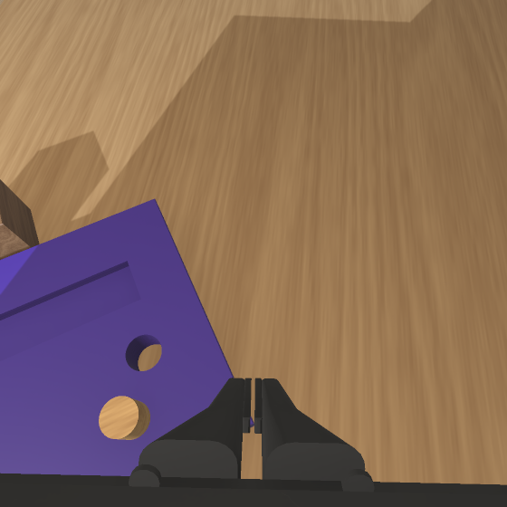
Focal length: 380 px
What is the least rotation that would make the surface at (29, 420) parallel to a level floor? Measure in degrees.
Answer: 0 degrees.
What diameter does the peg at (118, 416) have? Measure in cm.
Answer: 1.6cm.
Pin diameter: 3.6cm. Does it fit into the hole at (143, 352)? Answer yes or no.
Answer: No.
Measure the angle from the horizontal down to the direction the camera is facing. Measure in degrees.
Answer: 63 degrees.
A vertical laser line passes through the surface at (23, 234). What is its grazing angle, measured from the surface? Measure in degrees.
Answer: 0 degrees.
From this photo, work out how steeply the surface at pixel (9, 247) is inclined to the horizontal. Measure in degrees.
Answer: 90 degrees.
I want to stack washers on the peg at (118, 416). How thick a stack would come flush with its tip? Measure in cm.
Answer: 1.7cm.
